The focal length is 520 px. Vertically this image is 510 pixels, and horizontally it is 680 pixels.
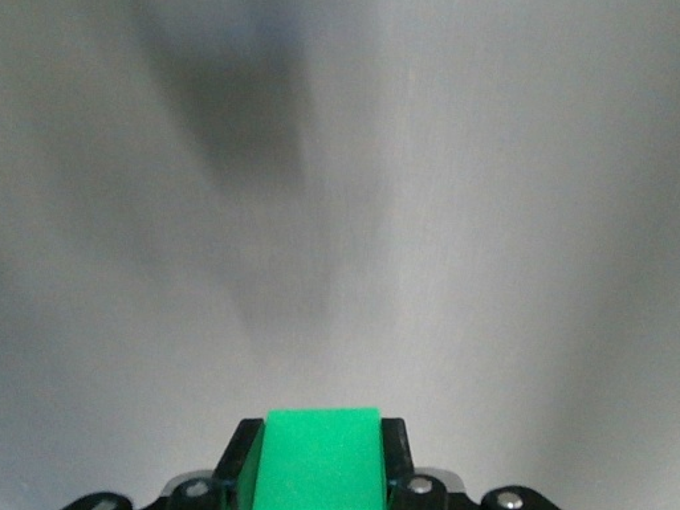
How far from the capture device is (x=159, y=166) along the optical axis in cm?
20.8

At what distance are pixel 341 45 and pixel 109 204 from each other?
0.12 meters

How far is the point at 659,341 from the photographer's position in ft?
0.92

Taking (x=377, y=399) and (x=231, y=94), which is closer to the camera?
(x=231, y=94)

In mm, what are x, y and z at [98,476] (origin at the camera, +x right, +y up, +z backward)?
(-167, -153, -352)

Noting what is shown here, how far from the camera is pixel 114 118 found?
19.6 cm

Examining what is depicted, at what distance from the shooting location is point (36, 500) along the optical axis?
0.37 meters

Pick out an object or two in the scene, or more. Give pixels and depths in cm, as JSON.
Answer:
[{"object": "green cube", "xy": [318, 489], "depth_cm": 12.9}]

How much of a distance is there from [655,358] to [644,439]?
91mm

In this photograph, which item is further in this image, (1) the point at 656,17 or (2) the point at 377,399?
(2) the point at 377,399

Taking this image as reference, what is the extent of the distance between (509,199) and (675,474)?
0.31m

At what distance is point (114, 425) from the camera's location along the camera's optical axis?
1.037ft

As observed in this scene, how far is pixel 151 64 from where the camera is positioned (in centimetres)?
18.4

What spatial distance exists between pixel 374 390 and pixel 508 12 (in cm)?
20.9

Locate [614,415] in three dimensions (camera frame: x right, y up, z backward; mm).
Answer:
(179, -105, -325)

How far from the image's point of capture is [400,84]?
7.47 inches

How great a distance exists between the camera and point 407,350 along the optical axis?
0.28 meters

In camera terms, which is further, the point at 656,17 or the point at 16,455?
the point at 16,455
